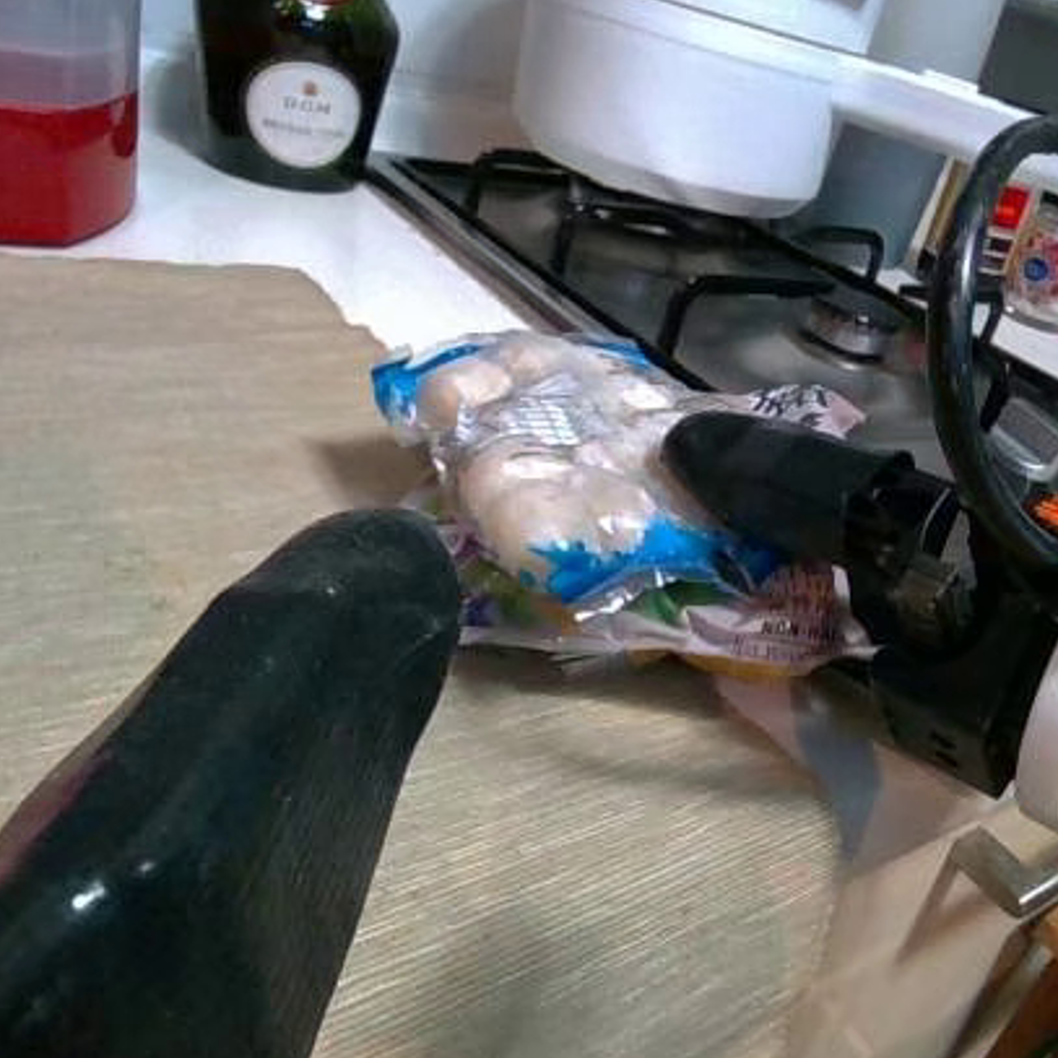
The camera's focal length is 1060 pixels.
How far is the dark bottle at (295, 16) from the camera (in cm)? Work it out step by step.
Actual span ~ 9.4 cm
Opposite edges: (196, 16), (391, 16)
Apparent span = 391 - 196 = 195 px
Distance = focal length * actual span / apparent span = 1060 * 9.4 / 195 = 51.1 cm
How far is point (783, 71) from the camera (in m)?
0.534
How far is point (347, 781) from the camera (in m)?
0.075
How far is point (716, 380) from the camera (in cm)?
43.1
